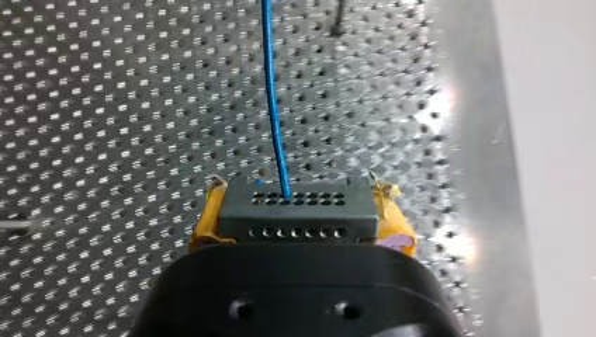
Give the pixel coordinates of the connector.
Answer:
(331, 214)

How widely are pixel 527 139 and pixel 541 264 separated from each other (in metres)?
0.106

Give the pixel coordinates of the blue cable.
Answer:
[274, 106]

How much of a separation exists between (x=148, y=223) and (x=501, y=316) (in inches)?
12.10

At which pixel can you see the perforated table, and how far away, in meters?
(106, 106), 0.381 meters

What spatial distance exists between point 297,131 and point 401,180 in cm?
9.9

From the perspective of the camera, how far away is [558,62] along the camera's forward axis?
37.1 cm

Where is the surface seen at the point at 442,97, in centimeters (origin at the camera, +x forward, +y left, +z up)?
(36.4, -12.2, 7.1)

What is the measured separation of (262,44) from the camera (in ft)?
1.229

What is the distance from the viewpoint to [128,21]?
385mm

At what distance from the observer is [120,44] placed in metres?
0.384

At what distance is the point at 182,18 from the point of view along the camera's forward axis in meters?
0.384

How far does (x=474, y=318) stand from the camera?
0.351 metres

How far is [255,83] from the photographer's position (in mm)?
374

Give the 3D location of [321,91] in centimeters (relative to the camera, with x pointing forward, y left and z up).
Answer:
(36.8, -1.9, 7.7)

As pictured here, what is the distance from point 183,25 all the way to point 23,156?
7.32 inches

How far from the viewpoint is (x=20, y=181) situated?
37.8cm
